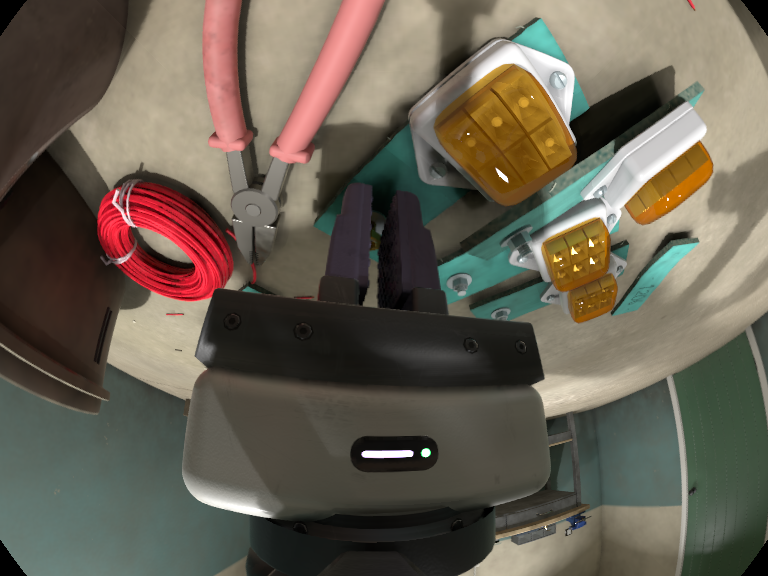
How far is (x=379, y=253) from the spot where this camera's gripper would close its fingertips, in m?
0.02

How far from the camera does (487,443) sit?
5.6cm

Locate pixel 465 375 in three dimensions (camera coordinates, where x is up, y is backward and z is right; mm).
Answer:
(-22, -65, 21)

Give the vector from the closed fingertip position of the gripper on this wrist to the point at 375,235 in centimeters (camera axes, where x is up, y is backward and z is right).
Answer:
(-0.7, -0.7, 0.0)

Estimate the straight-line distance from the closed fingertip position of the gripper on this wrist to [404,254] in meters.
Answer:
0.04

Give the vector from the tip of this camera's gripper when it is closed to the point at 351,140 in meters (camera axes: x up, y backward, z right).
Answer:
(0.034, 0.015, -0.011)

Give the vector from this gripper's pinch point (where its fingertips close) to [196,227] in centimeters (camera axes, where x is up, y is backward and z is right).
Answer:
(0.1, -0.1, -10.1)

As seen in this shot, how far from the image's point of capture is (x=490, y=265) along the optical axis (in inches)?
6.92

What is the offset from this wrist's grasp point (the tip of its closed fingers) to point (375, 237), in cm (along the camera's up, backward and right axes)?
(-0.8, -0.6, 0.0)

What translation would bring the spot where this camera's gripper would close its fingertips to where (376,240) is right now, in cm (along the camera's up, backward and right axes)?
(-0.9, -0.7, 0.0)

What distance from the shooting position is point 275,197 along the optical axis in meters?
0.12

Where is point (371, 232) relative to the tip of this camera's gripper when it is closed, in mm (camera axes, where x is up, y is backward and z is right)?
(-6, -6, -2)

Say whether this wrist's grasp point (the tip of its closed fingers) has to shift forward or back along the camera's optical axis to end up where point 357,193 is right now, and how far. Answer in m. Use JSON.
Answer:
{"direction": "back", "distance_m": 0.023}

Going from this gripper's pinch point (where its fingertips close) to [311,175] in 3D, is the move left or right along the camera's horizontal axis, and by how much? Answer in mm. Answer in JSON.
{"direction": "left", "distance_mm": 32}

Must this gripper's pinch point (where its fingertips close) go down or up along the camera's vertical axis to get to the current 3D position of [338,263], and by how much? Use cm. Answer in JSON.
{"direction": "down", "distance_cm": 2.5}

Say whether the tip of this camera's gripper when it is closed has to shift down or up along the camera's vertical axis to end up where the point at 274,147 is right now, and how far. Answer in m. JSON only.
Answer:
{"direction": "up", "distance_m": 0.026}

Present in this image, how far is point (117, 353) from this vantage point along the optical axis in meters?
0.47
